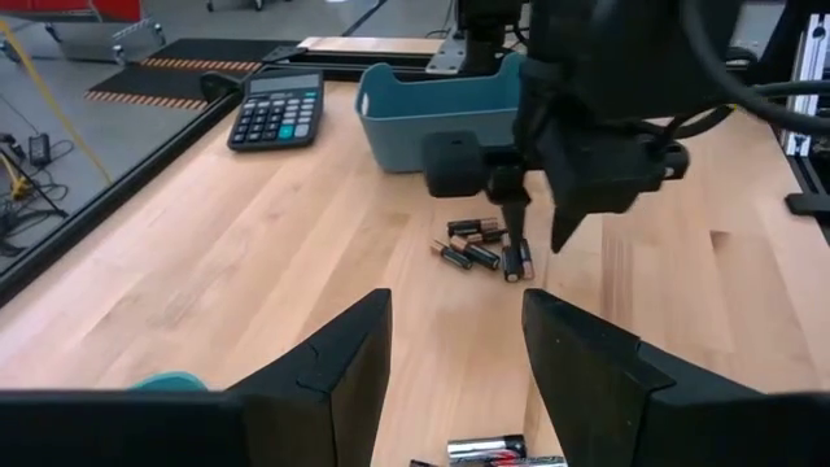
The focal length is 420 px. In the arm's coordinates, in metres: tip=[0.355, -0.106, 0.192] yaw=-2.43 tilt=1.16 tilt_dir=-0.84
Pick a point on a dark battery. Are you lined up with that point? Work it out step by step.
Dark battery: pixel (474, 252)
Where the gripper would land if lowered vertically: below the image
Error right in the image ≈ 0.029 m
Error up in the image ≈ 0.202 m
Image right, in the arm's axes = (cos(yaw), sin(yaw)) = (cos(-2.43), sin(-2.43)) = (-0.757, -0.653)
Image up, in the arm's axes = (-sin(yaw), cos(yaw)) = (0.653, -0.757)
Move = error right × image right + error up × image up = 0.029 × (-0.757, -0.653) + 0.202 × (0.653, -0.757) = (0.110, -0.172) m
Goal = tip + move = (0.355, -0.106) + (0.110, -0.172) = (0.465, -0.278) m
Distance to move = √(0.110² + (-0.172)²) = 0.204 m
Lined up (within 0.02 m)? 0.204 ≥ 0.02, so no
